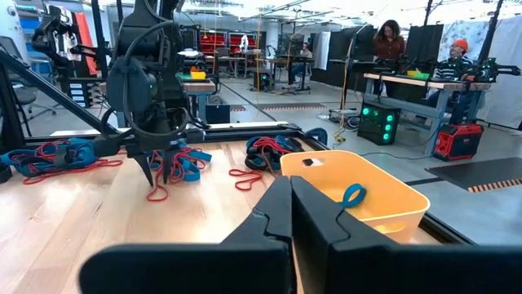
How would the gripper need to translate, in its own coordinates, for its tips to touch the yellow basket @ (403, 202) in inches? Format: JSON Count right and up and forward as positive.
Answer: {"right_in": 7.4, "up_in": -5.8, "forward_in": 8.7}
